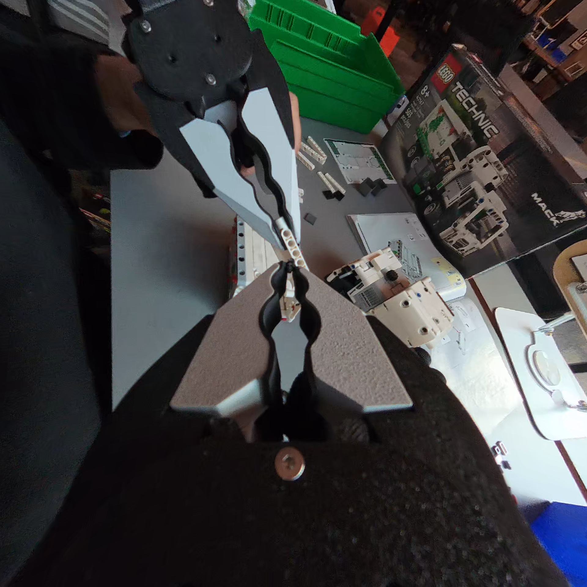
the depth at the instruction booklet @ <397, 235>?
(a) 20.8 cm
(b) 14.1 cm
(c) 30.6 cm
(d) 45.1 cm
d
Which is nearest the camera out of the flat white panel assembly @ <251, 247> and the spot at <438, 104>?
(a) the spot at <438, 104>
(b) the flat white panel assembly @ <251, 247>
b
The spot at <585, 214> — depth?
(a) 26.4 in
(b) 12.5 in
b
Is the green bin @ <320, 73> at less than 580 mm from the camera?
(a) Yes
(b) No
a
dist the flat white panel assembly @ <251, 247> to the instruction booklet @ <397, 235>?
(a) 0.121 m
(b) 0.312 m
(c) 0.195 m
b
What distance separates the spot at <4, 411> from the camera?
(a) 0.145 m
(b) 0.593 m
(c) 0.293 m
a
